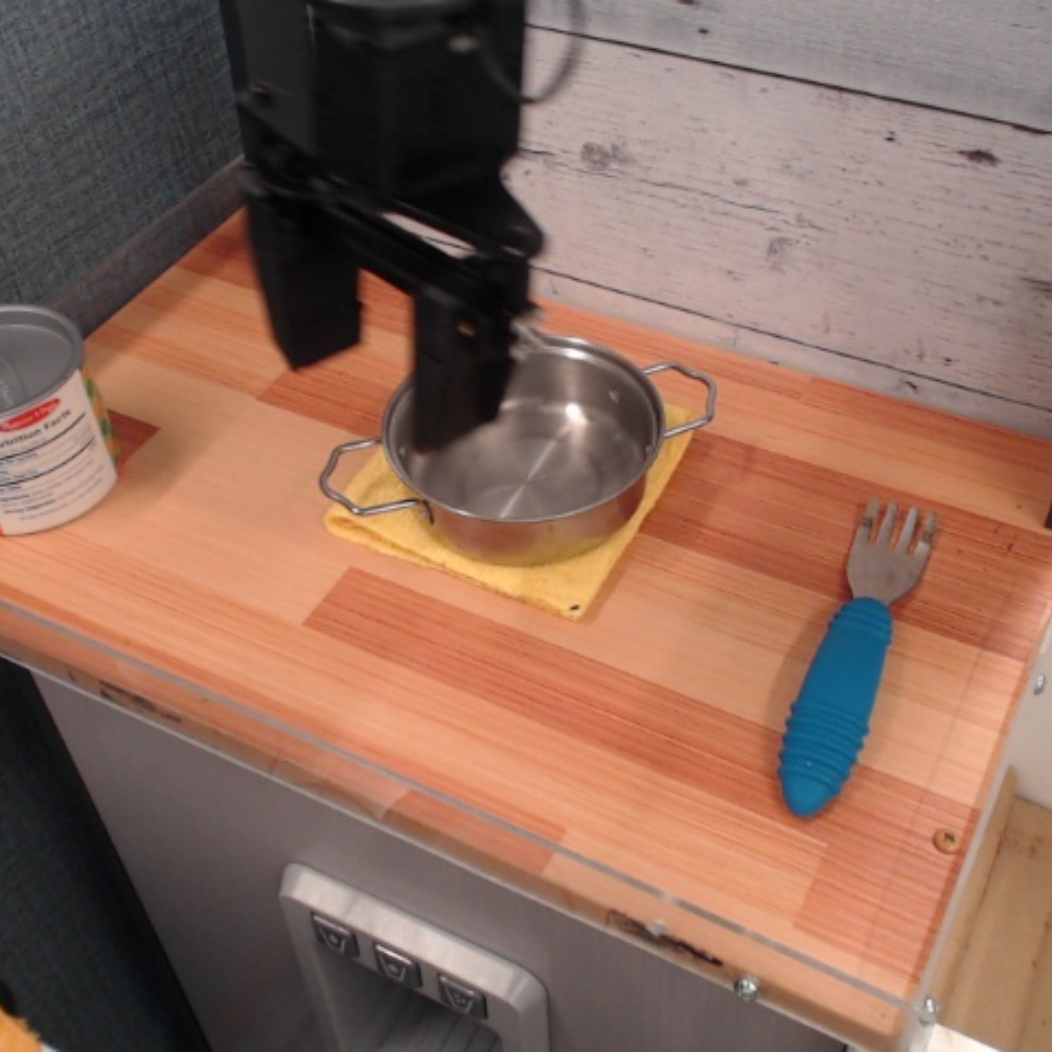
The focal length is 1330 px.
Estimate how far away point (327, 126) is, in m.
0.32
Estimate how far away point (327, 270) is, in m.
0.37
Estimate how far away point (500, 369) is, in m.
0.34
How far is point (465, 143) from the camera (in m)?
0.32
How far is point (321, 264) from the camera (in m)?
0.37
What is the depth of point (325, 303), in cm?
37.3
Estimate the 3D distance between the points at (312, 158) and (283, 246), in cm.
3.1
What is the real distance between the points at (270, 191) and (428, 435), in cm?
7.6
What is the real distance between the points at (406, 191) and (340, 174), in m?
0.02
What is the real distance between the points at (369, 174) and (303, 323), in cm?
6.8
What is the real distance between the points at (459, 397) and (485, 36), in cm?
8.8
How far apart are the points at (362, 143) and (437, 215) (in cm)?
2.5
